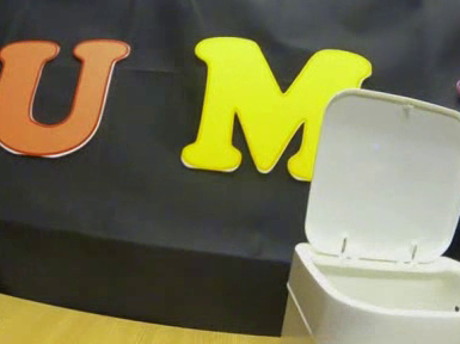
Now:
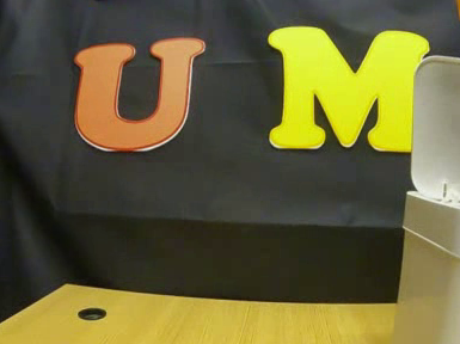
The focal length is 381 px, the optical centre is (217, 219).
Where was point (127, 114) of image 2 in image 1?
[40, 116]
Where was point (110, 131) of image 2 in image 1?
[21, 134]
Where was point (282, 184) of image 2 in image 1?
[190, 206]
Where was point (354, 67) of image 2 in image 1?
[283, 86]
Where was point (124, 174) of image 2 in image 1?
[31, 181]
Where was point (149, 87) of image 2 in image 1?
[66, 90]
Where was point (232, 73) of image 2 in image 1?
[152, 82]
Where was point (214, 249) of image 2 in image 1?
[112, 266]
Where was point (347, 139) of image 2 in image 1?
[264, 164]
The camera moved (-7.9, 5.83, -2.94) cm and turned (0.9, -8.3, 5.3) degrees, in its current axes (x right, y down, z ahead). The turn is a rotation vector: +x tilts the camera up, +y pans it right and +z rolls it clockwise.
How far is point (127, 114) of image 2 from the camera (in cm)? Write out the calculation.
In image 1: (40, 116)
Lens distortion: too large to triangulate
Depth by eye ≈ 73.9 cm
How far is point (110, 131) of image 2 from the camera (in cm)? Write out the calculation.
In image 1: (21, 134)
Lens distortion: too large to triangulate
Depth by eye ≈ 74.0 cm
